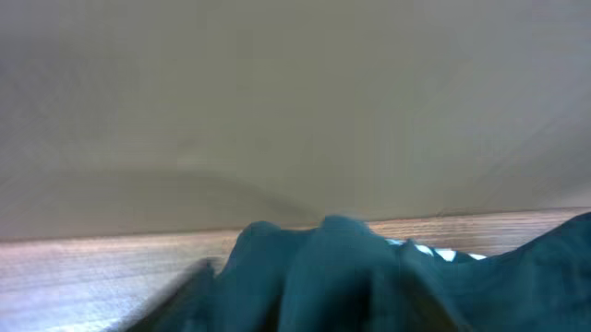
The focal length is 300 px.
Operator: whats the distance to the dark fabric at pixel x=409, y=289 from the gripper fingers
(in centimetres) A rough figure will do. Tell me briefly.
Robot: About 4 centimeters.
